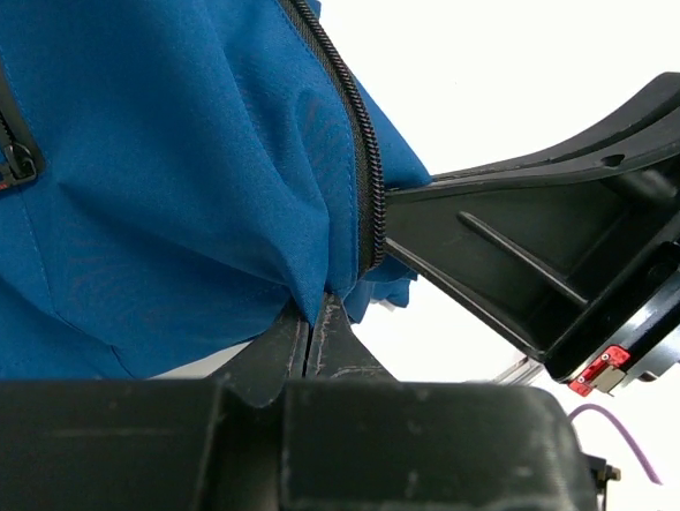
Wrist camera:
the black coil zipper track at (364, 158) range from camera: 5.4 inches
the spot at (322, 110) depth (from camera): 5.2 inches
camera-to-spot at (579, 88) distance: 23.2 inches
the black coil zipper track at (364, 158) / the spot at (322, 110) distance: 0.8 inches
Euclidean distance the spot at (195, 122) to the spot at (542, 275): 5.0 inches
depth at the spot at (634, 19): 21.2 inches
